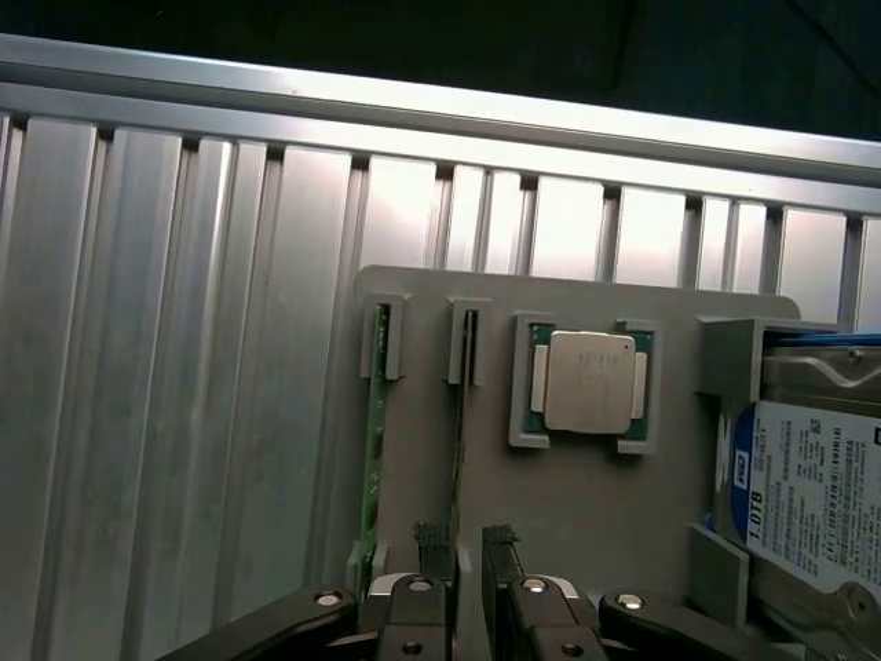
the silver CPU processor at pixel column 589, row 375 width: 4 centimetres
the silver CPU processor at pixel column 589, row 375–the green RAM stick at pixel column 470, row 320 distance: 6 centimetres
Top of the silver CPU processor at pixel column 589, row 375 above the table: 2 centimetres
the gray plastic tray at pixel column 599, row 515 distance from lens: 24 centimetres
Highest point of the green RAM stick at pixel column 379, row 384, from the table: 3 centimetres
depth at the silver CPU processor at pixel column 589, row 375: 23 centimetres
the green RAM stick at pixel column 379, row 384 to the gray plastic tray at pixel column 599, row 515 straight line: 12 centimetres
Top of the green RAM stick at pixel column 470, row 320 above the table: 3 centimetres
